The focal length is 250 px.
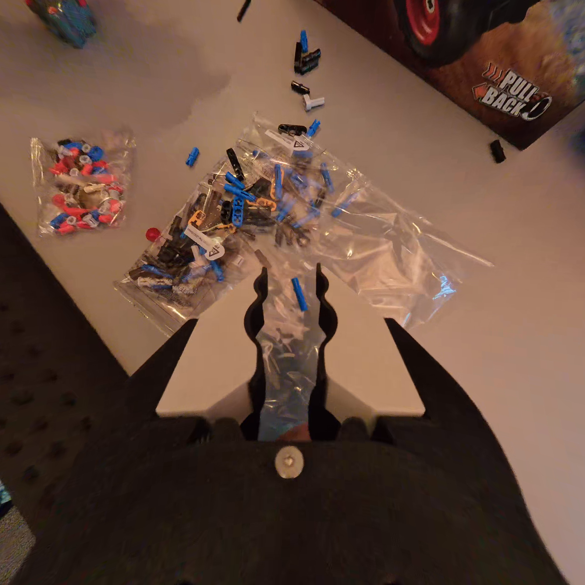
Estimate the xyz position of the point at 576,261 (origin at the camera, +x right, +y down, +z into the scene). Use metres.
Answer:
(0.196, -0.022, 0.169)

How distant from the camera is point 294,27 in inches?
8.30

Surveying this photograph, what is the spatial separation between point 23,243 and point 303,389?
252 millimetres

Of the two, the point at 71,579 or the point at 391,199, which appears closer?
the point at 71,579

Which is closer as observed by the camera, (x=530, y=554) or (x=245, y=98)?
(x=530, y=554)

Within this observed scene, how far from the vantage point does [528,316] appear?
0.167 metres

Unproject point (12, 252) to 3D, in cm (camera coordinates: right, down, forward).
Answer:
(-21.6, -3.1, 18.9)

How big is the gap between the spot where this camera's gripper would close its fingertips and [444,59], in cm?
18.6

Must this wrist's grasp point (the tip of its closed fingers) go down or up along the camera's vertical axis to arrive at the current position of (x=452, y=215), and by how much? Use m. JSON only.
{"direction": "up", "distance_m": 0.041}

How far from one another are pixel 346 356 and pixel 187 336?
0.054m

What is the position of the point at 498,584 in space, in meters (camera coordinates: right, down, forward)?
(0.031, 0.043, 0.036)

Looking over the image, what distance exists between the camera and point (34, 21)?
0.233 metres

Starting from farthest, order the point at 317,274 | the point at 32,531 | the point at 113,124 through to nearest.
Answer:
the point at 113,124, the point at 32,531, the point at 317,274

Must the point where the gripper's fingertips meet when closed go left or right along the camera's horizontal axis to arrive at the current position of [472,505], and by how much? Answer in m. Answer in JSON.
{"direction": "right", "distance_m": 0.032}

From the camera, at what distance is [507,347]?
16.6 cm

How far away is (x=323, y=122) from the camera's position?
19.8 cm

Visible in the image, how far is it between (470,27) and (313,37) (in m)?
0.120

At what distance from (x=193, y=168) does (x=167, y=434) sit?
0.672ft

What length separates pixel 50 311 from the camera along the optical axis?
0.179 metres

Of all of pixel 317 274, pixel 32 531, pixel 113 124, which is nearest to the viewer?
pixel 317 274

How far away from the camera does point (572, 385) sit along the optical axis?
0.160 meters

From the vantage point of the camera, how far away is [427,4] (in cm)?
15.9

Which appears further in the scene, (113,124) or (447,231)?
(113,124)

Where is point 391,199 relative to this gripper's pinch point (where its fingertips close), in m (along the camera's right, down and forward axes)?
(0.074, -0.055, 0.032)

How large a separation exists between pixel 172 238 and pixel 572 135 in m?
0.310

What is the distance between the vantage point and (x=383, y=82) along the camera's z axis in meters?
0.198

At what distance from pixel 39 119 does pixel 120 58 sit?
0.090 meters
